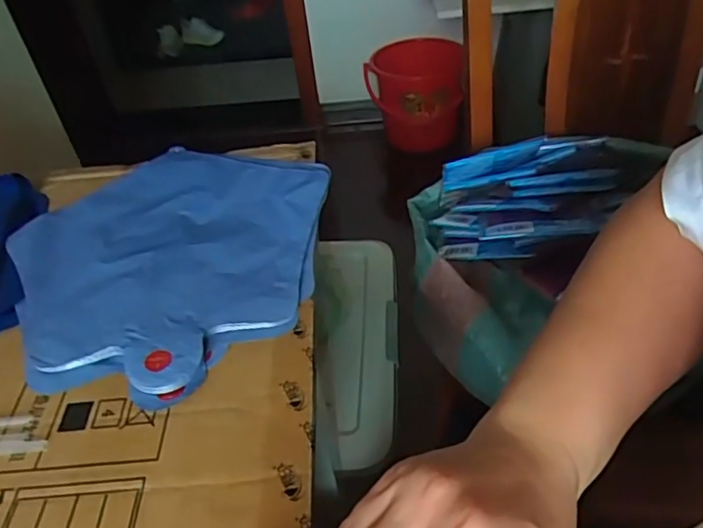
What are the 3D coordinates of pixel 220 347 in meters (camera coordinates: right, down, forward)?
(-0.080, 0.051, 0.364)

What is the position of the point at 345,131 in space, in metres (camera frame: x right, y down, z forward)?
(-0.024, -0.519, 2.312)

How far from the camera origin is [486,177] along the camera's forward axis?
721 mm

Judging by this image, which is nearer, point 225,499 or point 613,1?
point 225,499

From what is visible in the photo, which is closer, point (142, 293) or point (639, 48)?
point (142, 293)

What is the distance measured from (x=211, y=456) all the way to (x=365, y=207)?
71.46 inches

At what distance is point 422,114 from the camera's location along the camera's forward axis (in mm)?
2034

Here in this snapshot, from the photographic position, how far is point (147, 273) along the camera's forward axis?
414 mm

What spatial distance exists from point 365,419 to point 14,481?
0.526 meters

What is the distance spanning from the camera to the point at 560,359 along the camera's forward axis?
0.288 m

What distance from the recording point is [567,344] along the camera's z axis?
0.294 m

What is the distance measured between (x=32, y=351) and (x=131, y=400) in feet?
0.264

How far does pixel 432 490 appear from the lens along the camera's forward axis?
22.7 cm

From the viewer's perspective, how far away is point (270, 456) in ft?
1.000

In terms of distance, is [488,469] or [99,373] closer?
[488,469]

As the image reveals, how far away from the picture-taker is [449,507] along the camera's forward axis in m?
0.221

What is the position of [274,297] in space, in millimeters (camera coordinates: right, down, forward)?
(-50, 22, 387)

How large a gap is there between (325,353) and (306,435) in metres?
0.537

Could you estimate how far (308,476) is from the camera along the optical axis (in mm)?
295

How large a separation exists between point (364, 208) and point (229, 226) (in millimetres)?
1655

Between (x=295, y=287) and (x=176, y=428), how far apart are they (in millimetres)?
118

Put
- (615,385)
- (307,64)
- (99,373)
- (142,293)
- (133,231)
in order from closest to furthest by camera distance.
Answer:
(615,385), (99,373), (142,293), (133,231), (307,64)

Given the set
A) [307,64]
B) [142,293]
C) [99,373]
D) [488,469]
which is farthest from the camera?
[307,64]
